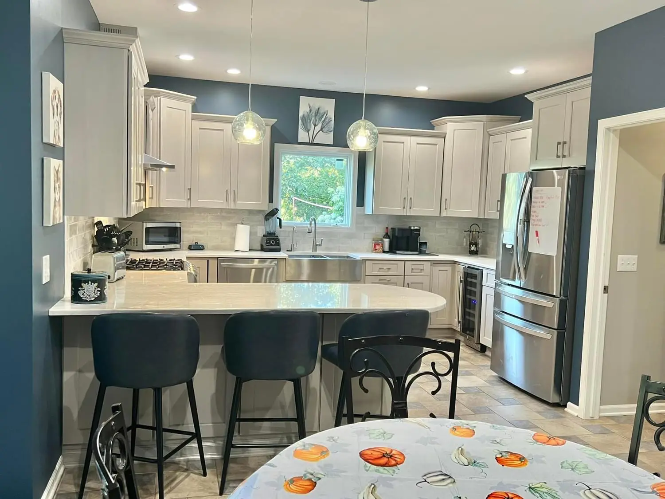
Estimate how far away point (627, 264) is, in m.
3.979
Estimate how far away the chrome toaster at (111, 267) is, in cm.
362.5
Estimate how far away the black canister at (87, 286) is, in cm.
287.5
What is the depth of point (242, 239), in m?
5.992
